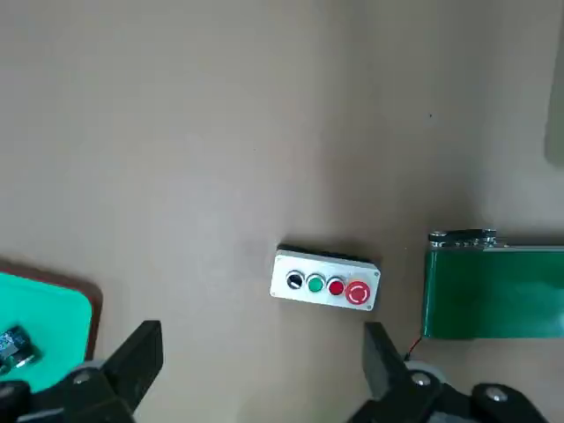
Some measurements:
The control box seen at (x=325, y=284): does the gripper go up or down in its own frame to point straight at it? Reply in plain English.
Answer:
Go down.
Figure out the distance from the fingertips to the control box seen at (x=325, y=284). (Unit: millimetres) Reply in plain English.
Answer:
398 mm from the fingertips.
